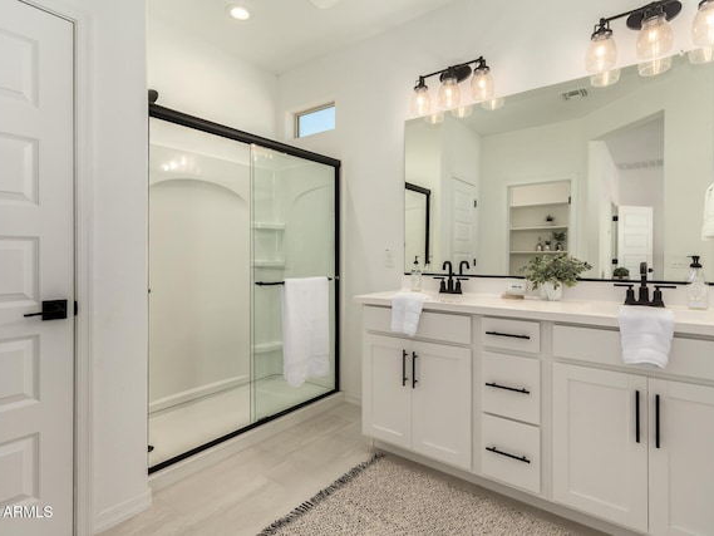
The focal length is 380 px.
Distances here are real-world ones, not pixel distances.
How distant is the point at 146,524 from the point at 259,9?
301 cm

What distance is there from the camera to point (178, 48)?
9.27 feet

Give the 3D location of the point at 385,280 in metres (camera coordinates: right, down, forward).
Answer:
(0.22, 0.09, 2.85)

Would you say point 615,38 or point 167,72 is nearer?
point 615,38

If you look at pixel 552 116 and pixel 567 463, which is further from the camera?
pixel 552 116

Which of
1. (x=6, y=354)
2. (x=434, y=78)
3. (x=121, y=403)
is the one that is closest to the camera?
(x=6, y=354)

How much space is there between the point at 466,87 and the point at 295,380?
7.26ft

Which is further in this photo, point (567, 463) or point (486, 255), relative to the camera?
point (486, 255)

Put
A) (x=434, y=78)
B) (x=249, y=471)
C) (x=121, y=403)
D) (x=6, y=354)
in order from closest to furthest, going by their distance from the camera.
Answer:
(x=6, y=354) < (x=121, y=403) < (x=249, y=471) < (x=434, y=78)

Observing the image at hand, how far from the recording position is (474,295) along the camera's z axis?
2.37m

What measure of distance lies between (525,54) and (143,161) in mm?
2159

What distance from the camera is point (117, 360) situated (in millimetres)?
1709

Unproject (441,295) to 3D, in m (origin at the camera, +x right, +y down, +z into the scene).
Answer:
(0.53, 0.17, 2.41)

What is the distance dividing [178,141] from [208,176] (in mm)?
314

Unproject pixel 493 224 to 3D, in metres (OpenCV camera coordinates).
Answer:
(0.85, -0.27, 2.38)

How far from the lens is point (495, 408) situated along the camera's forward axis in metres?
1.77

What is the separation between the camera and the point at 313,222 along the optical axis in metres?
2.88

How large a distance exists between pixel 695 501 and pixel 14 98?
2.88 metres

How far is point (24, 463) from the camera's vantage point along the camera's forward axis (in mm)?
1487

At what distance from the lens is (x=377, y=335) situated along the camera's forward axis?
2.20 m

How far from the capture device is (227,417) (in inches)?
102

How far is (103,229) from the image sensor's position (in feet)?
5.44

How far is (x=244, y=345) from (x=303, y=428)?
39.6 inches
